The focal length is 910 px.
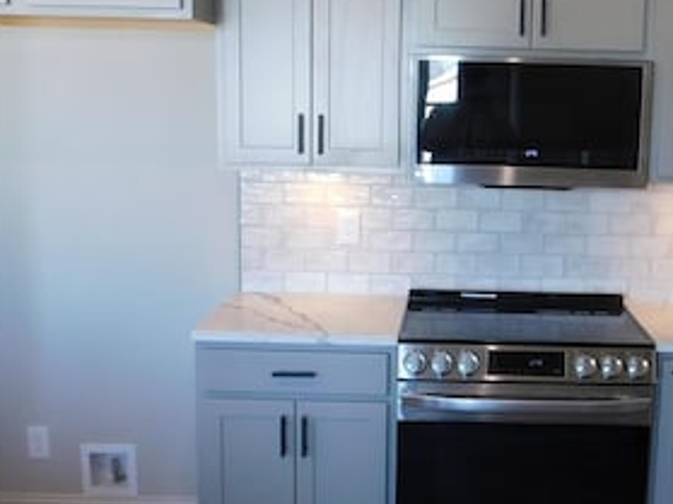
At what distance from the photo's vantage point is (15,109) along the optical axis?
3577 millimetres

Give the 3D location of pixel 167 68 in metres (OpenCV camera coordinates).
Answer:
(-0.60, -0.67, 3.48)

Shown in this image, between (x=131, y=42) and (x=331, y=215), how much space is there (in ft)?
3.14

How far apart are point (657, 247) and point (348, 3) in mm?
1428

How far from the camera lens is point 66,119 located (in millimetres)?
3557

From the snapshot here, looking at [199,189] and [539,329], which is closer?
[539,329]

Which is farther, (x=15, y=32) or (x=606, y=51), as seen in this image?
(x=15, y=32)

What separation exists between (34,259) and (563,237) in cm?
200

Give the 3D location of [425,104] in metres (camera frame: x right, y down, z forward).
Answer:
(0.30, -0.49, 3.03)

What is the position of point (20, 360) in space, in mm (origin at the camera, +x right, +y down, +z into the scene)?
(-1198, 422, 3723)

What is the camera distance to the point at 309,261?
350 centimetres

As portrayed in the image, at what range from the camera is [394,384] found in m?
2.90

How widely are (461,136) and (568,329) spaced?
0.73m

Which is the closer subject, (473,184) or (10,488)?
(473,184)

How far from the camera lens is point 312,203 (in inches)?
137

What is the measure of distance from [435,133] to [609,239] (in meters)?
0.82

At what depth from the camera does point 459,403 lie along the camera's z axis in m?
2.81

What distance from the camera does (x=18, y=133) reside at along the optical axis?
3588 mm

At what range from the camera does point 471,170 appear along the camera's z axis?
3.01m

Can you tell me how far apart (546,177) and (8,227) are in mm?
2036

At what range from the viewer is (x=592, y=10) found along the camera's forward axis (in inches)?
116
